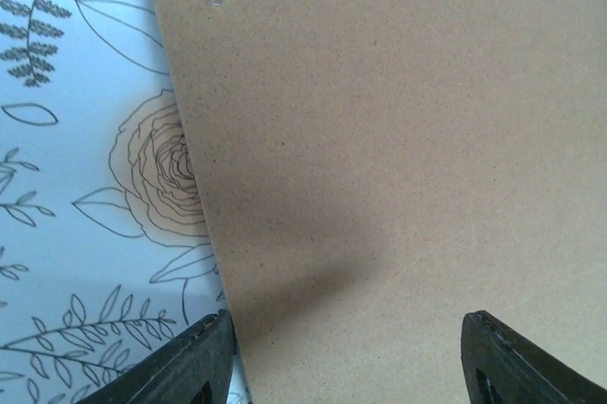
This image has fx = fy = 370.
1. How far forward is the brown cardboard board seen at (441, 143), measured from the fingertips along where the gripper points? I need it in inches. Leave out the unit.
2
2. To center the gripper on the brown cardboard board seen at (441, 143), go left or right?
right
